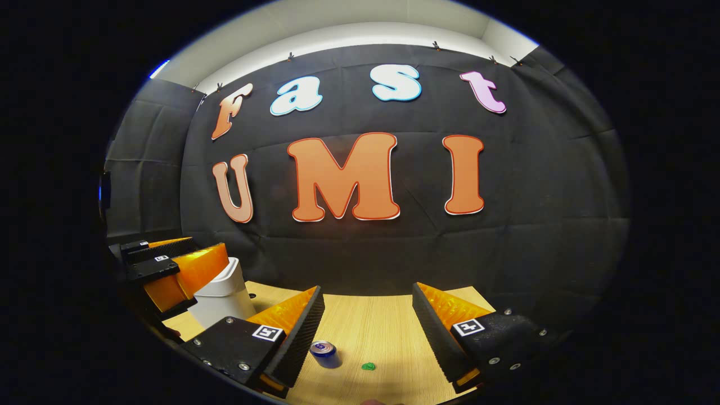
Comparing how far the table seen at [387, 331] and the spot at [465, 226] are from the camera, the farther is the spot at [465, 226].
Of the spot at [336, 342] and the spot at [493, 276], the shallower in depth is the spot at [336, 342].
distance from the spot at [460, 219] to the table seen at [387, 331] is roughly 18.9 inches
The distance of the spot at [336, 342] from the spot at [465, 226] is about 23.5 inches.
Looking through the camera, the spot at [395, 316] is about 19.7 inches away.
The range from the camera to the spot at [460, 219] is 21.3 inches.
